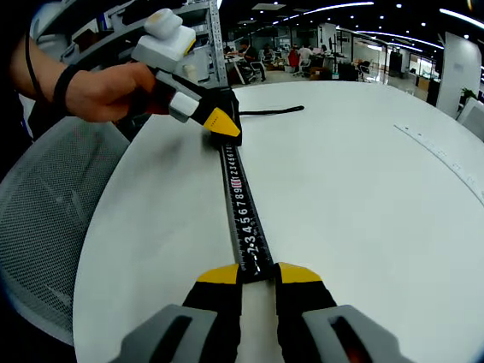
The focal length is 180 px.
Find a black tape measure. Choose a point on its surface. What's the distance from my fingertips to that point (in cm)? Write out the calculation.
Where the fingertips would meet: pixel (266, 261), depth ≈ 12.5 cm
Black tape measure: pixel (251, 249), depth ≈ 12.3 cm
Ahead = object depth − fingertip depth = 12.3 − 12.5 = -0.2 cm
Right of the fingertips ≈ -1.0 cm
Down from the fingertips ≈ -1.1 cm
Distance = √(ahead² + right² + down²) = √((-0.2)² + (-1.0)² + (-1.1)²) = 1.5 cm
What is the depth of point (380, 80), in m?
3.867
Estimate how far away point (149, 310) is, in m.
0.098
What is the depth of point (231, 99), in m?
0.249
